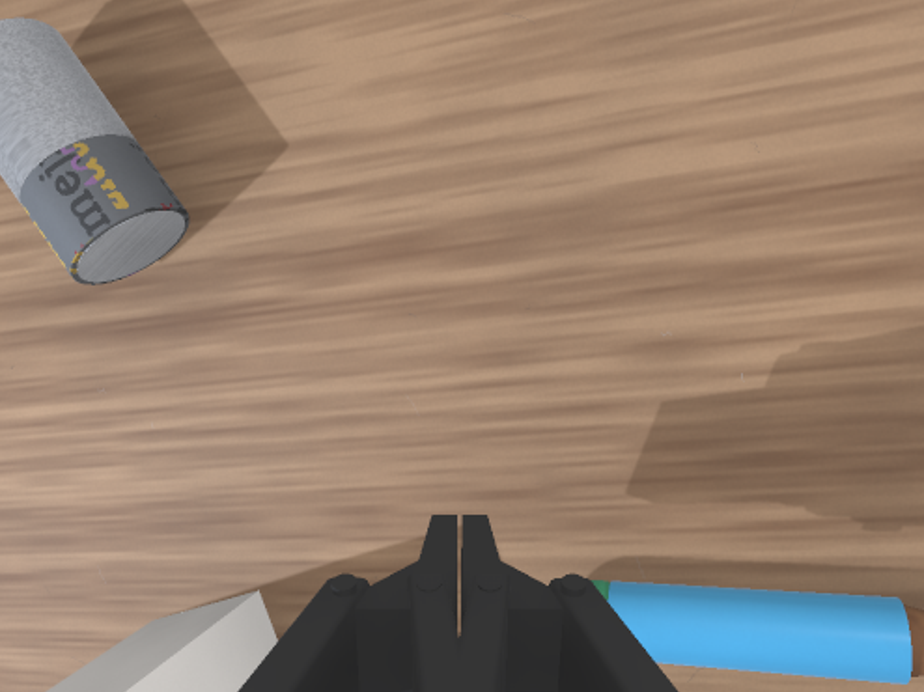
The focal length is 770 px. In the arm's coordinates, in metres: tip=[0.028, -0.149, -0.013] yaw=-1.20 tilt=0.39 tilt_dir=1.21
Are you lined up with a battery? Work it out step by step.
Battery: pixel (62, 150)
Where the gripper would land: (497, 506)
Offset right in the picture ≈ -0.102 m
Offset up in the picture ≈ 0.089 m
Picture right, in the arm's axes = (cos(yaw), sin(yaw)) = (cos(-1.20), sin(-1.20)) = (0.362, -0.932)
Picture up, in the arm's axes = (-sin(yaw), cos(yaw)) = (0.932, 0.362)
Move = offset right × picture right + offset up × picture up = -0.102 × (0.362, -0.932) + 0.089 × (0.932, 0.362) = (0.046, 0.127) m
Goal = tip + move = (0.028, -0.149) + (0.046, 0.127) = (0.074, -0.022) m
Distance to move = √(0.046² + 0.127²) = 0.135 m
Lined up (within 0.02 m)? 0.135 ≥ 0.02, so no
